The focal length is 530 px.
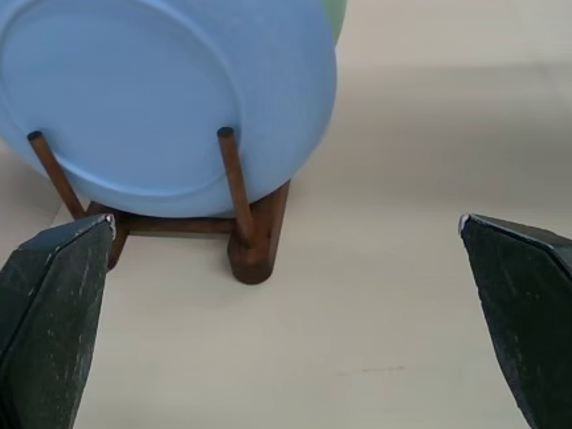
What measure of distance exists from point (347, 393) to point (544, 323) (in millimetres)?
156

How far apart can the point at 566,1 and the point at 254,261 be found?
367 mm

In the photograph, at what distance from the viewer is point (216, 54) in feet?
0.642

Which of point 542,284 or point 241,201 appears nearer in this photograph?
point 542,284

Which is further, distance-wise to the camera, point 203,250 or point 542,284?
point 203,250

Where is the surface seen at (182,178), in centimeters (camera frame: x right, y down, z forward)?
(-5.1, -1.8, 25.3)

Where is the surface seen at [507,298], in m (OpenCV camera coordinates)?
(0.037, 0.014, 0.089)

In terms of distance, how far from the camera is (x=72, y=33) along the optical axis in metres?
0.196

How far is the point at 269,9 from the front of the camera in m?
0.189

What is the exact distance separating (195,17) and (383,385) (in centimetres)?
16.5

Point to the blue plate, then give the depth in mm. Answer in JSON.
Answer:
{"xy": [135, 60], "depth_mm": 203}

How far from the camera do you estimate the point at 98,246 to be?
0.092 metres

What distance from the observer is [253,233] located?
264mm

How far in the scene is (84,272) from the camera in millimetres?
83

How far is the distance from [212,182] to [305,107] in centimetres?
6.1

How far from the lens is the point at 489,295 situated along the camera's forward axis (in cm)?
9.5

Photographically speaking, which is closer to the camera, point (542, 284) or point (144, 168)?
point (542, 284)

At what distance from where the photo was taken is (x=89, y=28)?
193 millimetres
